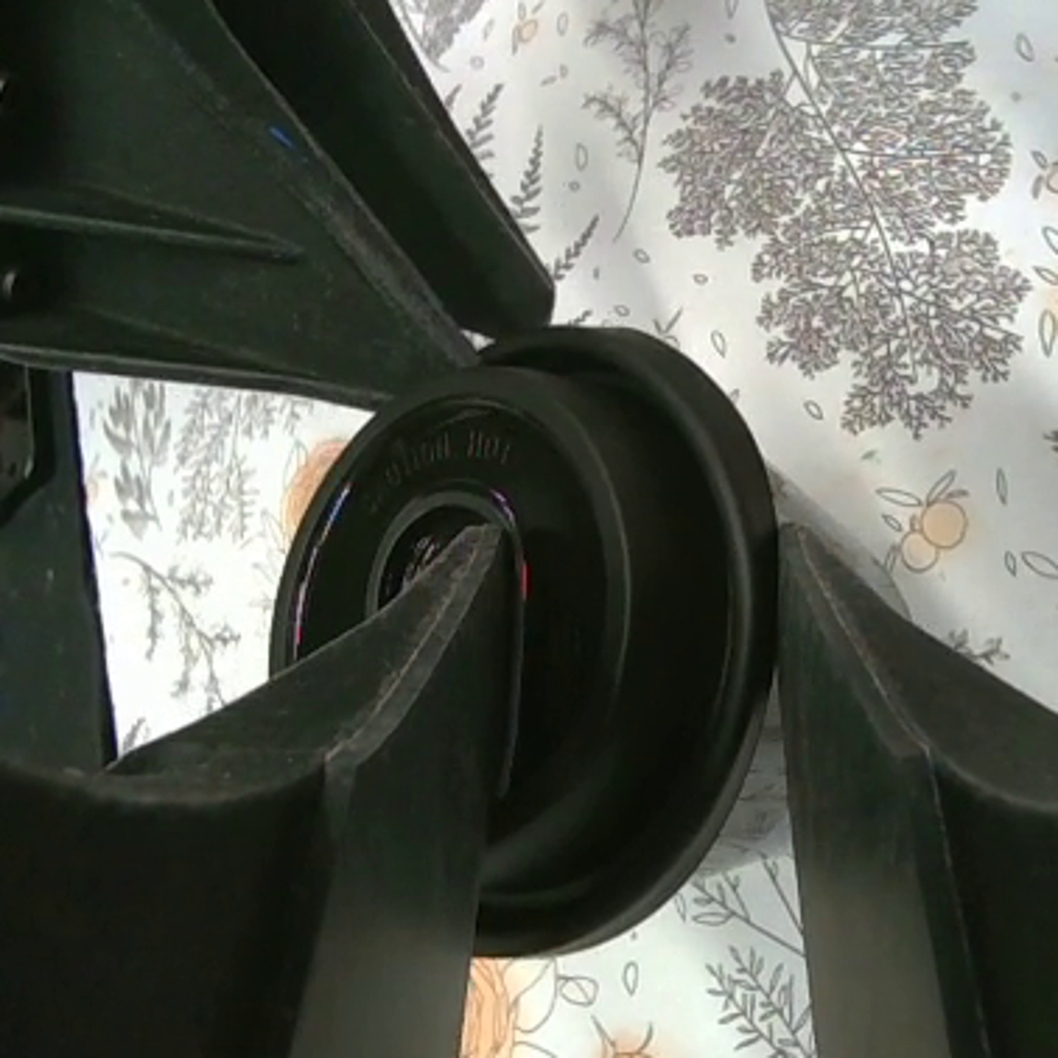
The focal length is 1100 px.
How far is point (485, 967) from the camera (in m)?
0.26
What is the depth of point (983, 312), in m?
0.23
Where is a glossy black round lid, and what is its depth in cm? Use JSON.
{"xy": [600, 454], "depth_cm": 14.0}
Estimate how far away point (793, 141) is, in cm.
27.6
